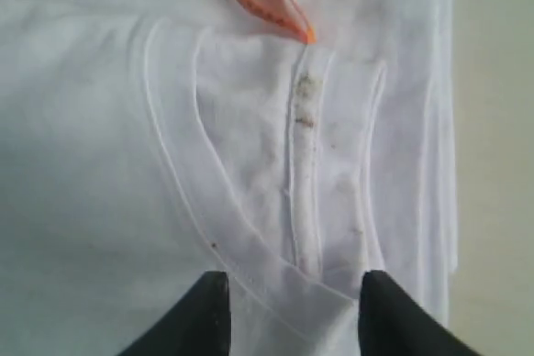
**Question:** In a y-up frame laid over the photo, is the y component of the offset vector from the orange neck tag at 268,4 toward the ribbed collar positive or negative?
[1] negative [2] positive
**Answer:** 1

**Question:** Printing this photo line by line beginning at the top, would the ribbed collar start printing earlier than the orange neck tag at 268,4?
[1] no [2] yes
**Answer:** 1

